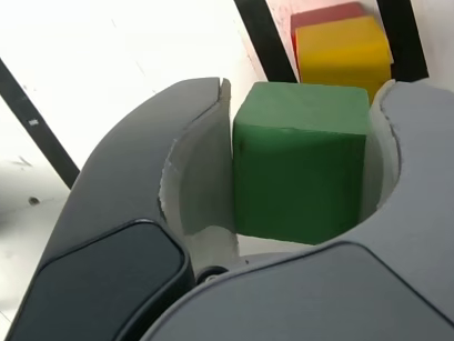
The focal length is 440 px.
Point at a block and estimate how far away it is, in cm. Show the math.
Location: (341, 52)
Opposite edges: (299, 63), (391, 57)
Apparent span = √((391 - 299)² + (63 - 57)²) = 92 px
Physical span ≈ 4.0 cm
Depth = focal length × physical span / apparent span = 440 × 4.0 / 92 = 19.1 cm
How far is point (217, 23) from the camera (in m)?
0.276
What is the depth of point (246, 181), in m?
0.123
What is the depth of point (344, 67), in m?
0.193
